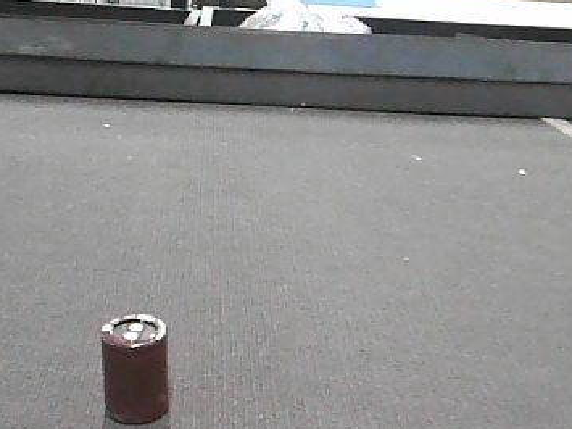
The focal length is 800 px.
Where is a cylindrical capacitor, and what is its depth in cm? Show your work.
Position in the image: (134, 341)
Opposite edges: (133, 315), (136, 423)
Size in pixels = √((136 − 133)² + (423 − 315)²) = 108 px
Real size ≈ 5.1 cm
Depth = focal length × real size ÷ size in pixels = 800 × 5.1 ÷ 108 = 37.8 cm
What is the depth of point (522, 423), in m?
0.39
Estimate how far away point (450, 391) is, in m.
0.41
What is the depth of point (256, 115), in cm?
86.9
